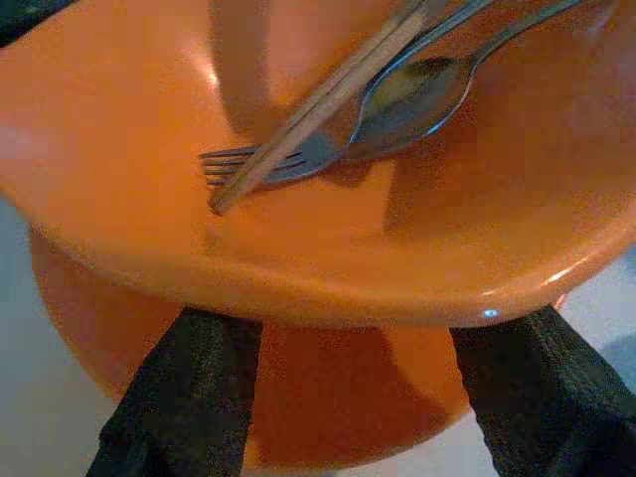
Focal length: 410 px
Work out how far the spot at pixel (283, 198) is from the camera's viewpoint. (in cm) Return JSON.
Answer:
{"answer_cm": 14.1}
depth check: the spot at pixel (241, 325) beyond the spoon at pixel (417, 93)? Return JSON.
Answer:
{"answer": false}
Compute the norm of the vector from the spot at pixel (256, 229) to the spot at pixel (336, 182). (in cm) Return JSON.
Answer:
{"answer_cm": 3.2}
